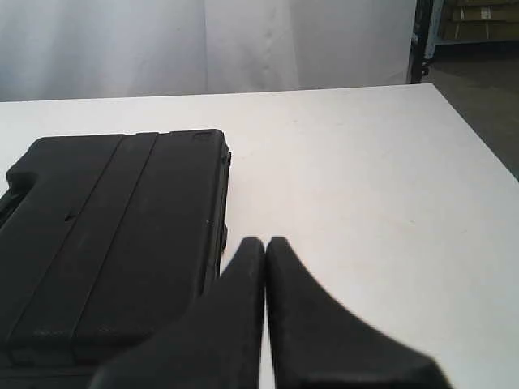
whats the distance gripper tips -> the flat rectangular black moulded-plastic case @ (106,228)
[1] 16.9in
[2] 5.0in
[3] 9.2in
[3] 9.2in
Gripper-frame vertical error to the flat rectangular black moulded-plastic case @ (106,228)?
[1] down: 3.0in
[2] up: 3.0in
[1] down: 3.0in
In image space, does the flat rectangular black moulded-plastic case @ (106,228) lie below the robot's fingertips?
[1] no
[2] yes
[1] no
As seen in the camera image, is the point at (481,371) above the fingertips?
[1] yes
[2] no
[2] no
